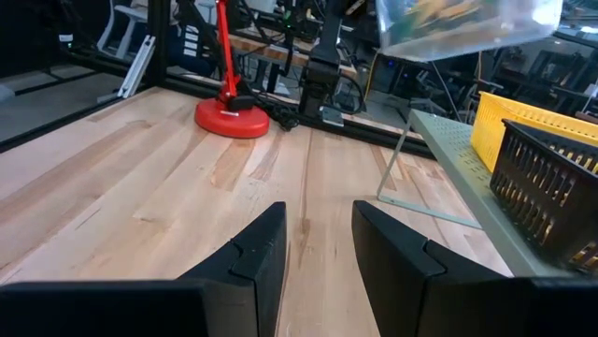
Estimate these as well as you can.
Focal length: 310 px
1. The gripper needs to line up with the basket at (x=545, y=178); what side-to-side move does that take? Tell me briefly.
Approximately 13.0 centimetres to the right.
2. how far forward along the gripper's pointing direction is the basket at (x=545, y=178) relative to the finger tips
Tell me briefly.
6.2 centimetres along the approach axis.
